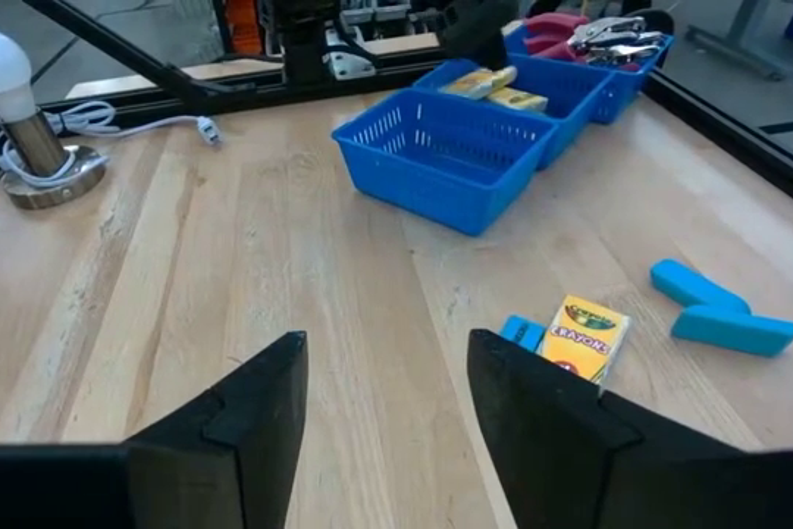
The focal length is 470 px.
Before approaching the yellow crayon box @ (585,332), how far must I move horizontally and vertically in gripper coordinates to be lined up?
right 13.3 centimetres, down 7.9 centimetres
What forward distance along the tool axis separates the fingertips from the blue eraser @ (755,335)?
13.7 centimetres
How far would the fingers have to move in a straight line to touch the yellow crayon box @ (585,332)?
21.7 centimetres
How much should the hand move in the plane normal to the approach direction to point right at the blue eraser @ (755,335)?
right 22.2 centimetres, down 7.3 centimetres
